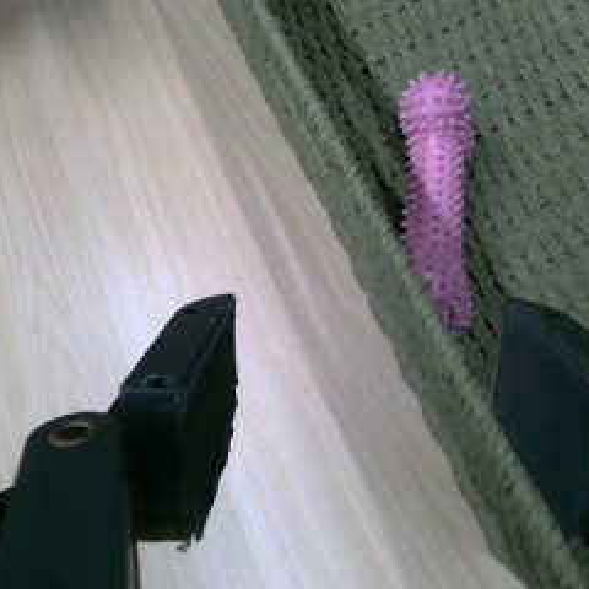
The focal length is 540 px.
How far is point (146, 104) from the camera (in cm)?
34.3
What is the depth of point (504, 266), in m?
0.264
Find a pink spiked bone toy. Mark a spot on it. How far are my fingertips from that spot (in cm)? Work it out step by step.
Where the fingertips would meet: pixel (355, 325), depth ≈ 11.2 cm
Pink spiked bone toy: pixel (435, 99), depth ≈ 23.2 cm
Forward = object depth − fingertip depth = 23.2 − 11.2 = 12.0 cm
Right of the fingertips ≈ 4.5 cm
Down from the fingertips ≈ -9.2 cm
Total distance = √(forward² + right² + down²) = √(12.0² + 4.5² + (-9.2)²) = 15.8 cm
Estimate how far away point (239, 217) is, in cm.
30.5
